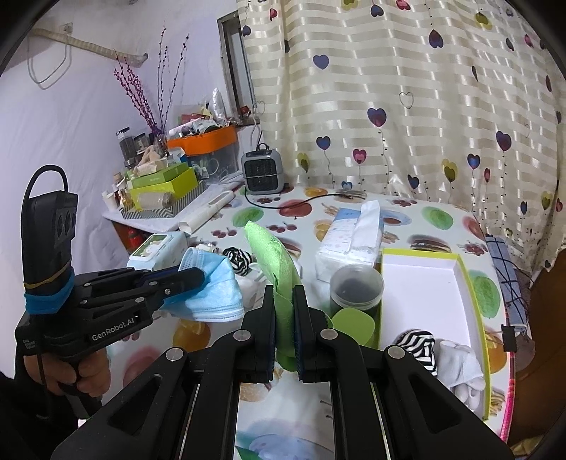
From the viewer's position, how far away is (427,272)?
0.309 metres

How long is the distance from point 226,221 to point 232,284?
398mm

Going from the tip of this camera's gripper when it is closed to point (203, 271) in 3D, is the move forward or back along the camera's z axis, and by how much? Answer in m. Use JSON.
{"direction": "forward", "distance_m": 0.054}

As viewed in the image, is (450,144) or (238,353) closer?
(238,353)

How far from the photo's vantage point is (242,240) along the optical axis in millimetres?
474

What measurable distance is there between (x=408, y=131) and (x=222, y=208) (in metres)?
0.611

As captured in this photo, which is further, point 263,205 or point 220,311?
point 263,205

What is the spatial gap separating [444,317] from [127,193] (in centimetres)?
109.6

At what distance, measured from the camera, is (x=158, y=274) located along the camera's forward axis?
16.8 cm

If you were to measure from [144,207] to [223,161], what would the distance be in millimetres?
381

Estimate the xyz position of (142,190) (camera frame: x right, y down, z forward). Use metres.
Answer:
(-0.526, -0.176, 0.686)

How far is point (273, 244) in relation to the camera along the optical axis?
13.2 centimetres

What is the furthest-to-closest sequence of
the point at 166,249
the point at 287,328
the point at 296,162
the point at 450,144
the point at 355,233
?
the point at 296,162, the point at 450,144, the point at 166,249, the point at 355,233, the point at 287,328

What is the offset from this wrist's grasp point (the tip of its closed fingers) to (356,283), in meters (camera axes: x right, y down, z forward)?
(0.091, 0.020, 0.125)

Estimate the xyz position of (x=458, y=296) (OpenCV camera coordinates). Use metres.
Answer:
(0.283, 0.095, 0.252)

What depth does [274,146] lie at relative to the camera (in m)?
0.692

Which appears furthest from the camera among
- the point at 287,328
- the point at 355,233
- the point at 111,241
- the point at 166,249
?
the point at 111,241

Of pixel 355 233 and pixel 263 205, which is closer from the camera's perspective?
pixel 355 233

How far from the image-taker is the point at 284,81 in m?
0.560

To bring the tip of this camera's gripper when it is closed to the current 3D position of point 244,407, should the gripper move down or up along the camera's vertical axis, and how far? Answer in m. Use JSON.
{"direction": "down", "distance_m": 0.159}

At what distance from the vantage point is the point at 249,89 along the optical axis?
797mm

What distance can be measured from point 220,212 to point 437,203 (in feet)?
2.012

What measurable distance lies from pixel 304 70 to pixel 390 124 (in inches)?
12.46

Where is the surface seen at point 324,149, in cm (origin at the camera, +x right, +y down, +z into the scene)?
(13.7, -28.2, 65.4)

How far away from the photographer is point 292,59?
515mm

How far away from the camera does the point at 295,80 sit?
22.16 inches

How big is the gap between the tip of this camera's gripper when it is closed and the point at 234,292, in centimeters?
6.2
